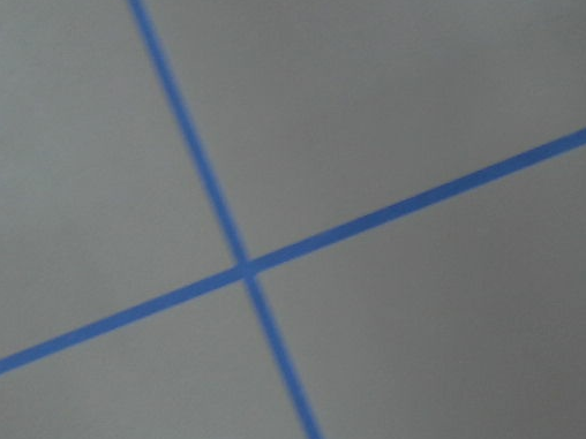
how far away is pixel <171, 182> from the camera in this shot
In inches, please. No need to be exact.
About 15 in from the camera.
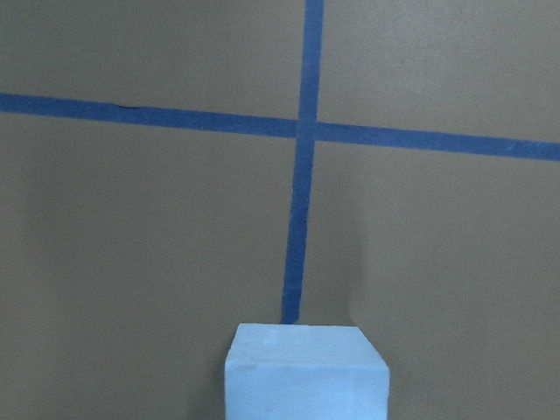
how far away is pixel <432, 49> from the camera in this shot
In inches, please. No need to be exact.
About 9 in from the camera.
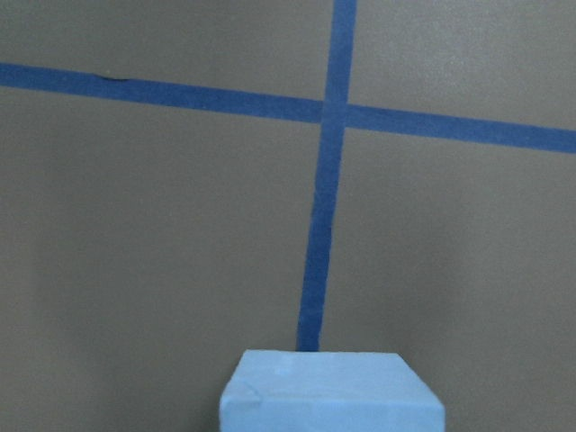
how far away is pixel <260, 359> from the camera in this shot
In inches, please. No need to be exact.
About 6 in from the camera.
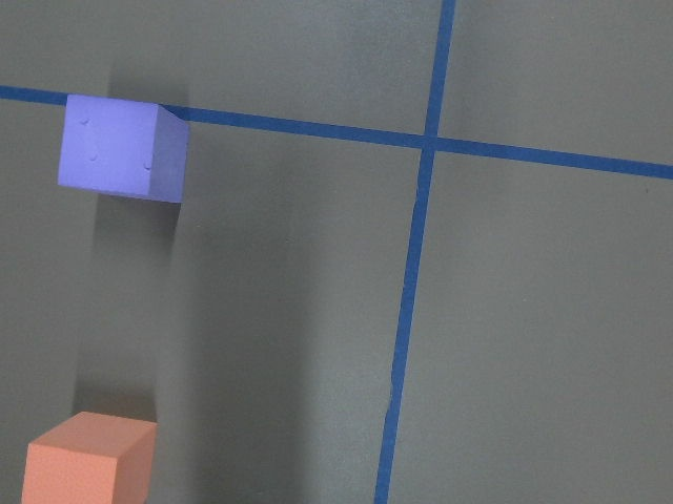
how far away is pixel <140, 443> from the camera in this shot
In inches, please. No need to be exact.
About 14 in from the camera.
